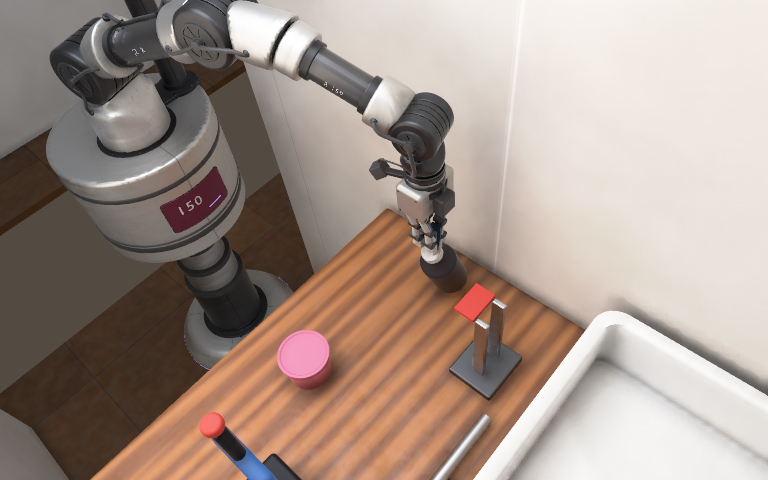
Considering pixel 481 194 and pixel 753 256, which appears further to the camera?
pixel 481 194

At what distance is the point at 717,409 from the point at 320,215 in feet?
3.49

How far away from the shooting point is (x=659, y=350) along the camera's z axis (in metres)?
0.90

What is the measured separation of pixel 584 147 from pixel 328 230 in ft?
3.20

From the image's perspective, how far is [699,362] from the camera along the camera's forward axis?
2.867ft

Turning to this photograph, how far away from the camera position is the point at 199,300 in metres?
1.61

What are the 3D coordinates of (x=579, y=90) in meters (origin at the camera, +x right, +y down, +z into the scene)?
(0.249, -0.191, 0.737)

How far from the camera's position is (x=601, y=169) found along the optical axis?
798 mm

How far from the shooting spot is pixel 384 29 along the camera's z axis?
92.0cm

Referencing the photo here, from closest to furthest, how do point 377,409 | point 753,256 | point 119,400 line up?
point 753,256 < point 377,409 < point 119,400

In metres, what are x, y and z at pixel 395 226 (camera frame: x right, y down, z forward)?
(0.025, -0.030, 1.268)

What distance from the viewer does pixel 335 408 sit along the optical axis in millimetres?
1029

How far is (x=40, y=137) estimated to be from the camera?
9.906 ft

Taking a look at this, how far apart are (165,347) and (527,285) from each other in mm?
1565

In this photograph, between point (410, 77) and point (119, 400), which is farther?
point (119, 400)

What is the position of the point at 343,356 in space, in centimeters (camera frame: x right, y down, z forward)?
(-7.6, 22.0, 108.9)

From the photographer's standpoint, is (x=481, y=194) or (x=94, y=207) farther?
(x=94, y=207)

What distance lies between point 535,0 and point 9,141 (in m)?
3.07

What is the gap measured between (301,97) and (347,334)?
1.715 feet

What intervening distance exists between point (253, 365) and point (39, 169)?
237.1 centimetres

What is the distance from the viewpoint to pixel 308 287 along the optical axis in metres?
1.19

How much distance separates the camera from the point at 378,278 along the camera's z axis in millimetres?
1189

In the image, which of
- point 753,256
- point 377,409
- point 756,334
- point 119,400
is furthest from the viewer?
point 119,400
